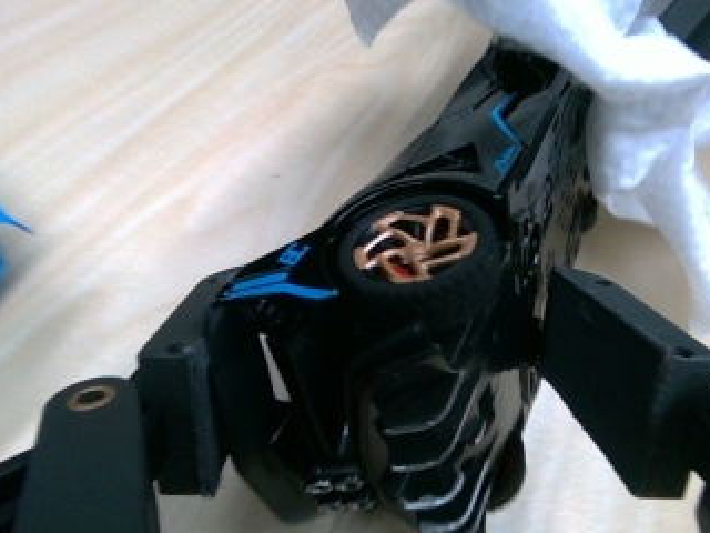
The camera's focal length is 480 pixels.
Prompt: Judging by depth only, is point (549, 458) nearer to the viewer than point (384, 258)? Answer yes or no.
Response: no

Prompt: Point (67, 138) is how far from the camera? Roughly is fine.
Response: about 0.16 meters

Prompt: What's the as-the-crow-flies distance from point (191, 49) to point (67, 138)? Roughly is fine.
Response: about 0.06 meters

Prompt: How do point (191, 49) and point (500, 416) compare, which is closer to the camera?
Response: point (500, 416)

